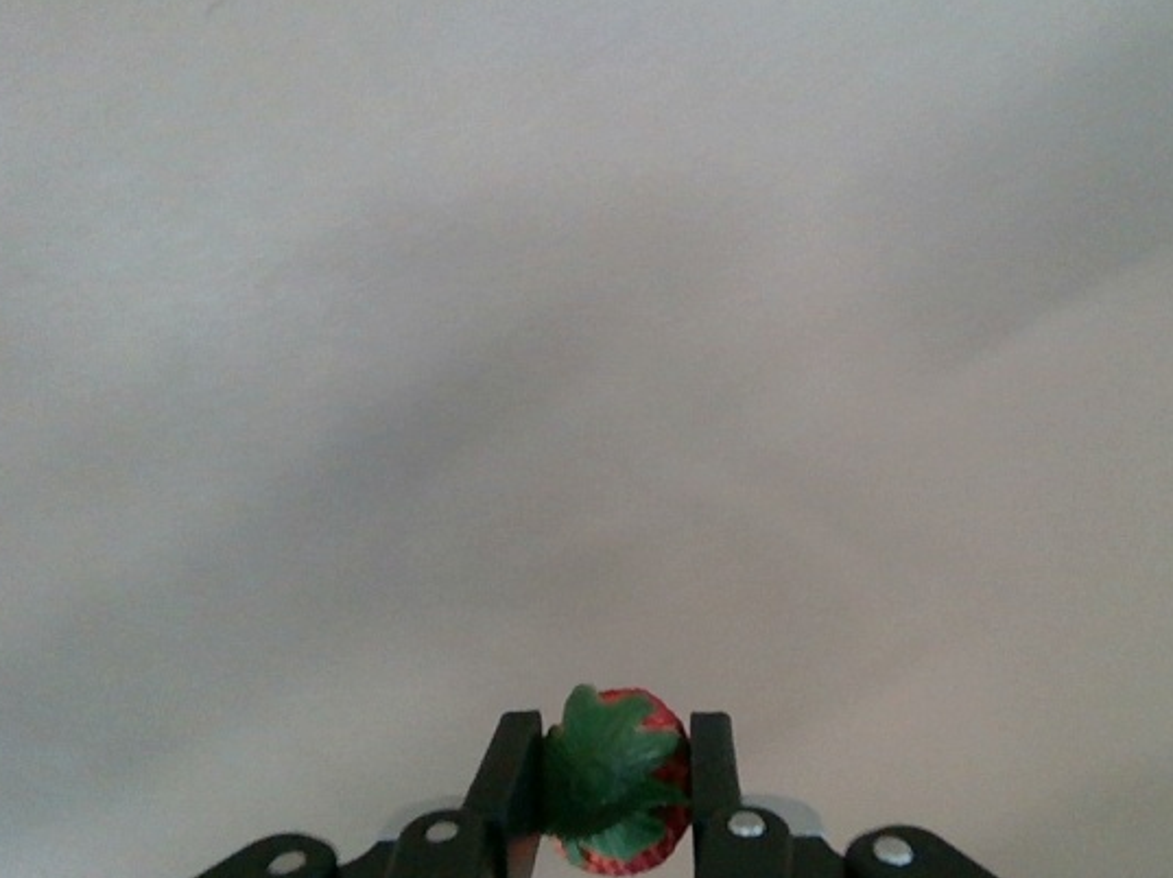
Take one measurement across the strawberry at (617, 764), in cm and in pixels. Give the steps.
True size ~ 3.2 cm
Opposite edges: (617, 689), (617, 874)
Size in the image = 874 - 689 = 185 px
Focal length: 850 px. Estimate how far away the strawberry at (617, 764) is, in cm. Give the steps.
Depth = focal length * true size / size in the image = 850 * 3.2 / 185 = 14.7 cm
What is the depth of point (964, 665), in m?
0.358
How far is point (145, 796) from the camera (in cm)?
37.3
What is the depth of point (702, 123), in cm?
26.7
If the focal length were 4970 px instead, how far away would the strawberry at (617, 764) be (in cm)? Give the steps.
Depth = focal length * true size / size in the image = 4970 * 3.2 / 185 = 86.0 cm
